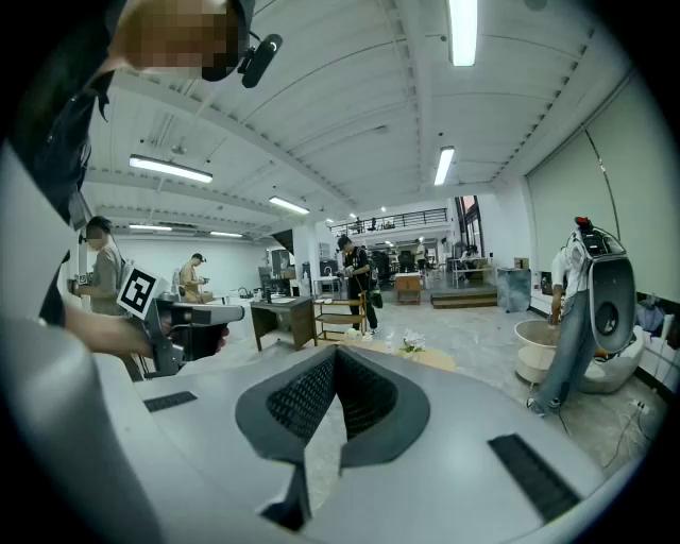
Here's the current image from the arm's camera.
the surface at (x=378, y=148) distance from lens - 203 cm.
nearest pick (the surface at (x=251, y=181), the surface at (x=313, y=310)) - The surface at (x=313, y=310).
the surface at (x=361, y=252) distance from viewpoint - 219 cm.
